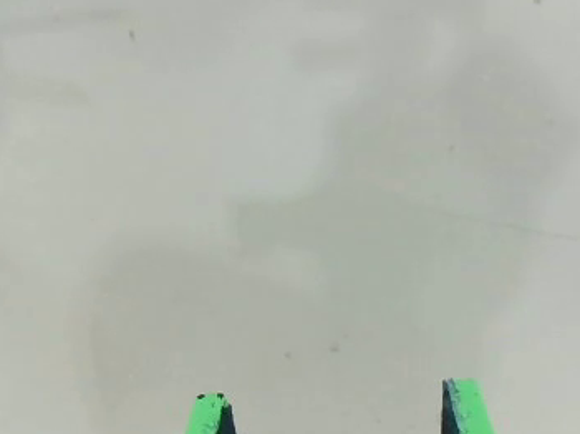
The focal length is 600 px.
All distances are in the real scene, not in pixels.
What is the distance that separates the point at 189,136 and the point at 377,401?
17.6 cm

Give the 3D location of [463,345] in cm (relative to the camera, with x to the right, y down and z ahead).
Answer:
(9.4, 6.9, 31.3)

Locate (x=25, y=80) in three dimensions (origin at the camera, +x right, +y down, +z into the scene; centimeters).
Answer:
(-13.9, -7.4, 29.2)

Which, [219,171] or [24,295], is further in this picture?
[24,295]

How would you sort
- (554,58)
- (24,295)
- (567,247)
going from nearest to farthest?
(554,58), (567,247), (24,295)

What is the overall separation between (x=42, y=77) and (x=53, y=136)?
0.032 m

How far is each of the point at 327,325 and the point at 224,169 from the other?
9.8 cm

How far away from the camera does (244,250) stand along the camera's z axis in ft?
1.008

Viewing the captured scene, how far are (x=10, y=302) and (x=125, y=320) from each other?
7.3cm

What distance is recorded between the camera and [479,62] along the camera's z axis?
0.276 meters

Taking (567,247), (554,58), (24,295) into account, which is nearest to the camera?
(554,58)

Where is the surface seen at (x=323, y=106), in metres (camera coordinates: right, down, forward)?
(0.016, -0.053, 0.287)

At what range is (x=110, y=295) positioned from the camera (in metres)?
0.318

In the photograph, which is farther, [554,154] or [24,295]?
[24,295]

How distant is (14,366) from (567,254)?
1.075 feet

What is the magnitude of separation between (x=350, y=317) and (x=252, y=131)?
10.9 cm

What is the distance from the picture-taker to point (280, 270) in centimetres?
30.9

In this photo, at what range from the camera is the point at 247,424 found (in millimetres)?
333

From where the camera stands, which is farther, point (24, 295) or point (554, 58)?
point (24, 295)

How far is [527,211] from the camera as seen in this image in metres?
0.292

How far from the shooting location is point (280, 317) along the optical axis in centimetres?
31.5

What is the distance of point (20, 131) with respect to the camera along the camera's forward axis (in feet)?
0.982

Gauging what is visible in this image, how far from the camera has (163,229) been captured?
307 millimetres
